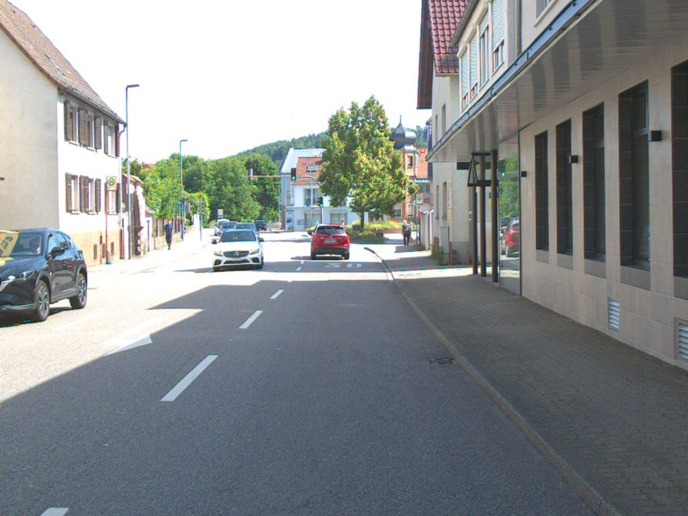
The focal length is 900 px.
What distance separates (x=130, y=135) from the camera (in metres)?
44.3

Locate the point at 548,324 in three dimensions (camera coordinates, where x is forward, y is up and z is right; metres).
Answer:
(12.78, -0.91, 2.91)

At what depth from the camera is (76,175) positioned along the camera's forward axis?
3465cm

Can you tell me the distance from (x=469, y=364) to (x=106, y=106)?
36546mm

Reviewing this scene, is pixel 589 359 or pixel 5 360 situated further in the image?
pixel 5 360

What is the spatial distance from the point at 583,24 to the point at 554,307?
7969 mm

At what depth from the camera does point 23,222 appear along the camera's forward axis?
32819 mm

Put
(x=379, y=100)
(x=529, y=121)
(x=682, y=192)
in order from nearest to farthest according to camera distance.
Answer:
(x=682, y=192) < (x=529, y=121) < (x=379, y=100)

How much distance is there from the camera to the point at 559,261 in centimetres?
1468

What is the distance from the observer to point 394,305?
18651mm

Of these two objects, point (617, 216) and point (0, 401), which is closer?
point (0, 401)

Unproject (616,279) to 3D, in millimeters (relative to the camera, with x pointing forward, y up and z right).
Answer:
(11234, -261, 3420)

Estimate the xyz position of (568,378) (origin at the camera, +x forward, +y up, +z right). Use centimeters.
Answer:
(857, -109, 215)

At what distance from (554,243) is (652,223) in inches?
204

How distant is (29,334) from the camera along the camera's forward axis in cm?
1407

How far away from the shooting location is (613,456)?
18.8ft

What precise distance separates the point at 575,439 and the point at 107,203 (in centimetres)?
3571

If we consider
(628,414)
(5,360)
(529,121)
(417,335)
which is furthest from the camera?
(529,121)

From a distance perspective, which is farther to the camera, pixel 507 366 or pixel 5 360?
pixel 5 360

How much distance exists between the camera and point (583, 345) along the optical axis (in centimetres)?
1057

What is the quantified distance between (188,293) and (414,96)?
22.7 meters

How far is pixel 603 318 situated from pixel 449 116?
72.0 ft

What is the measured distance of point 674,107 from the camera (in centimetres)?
932
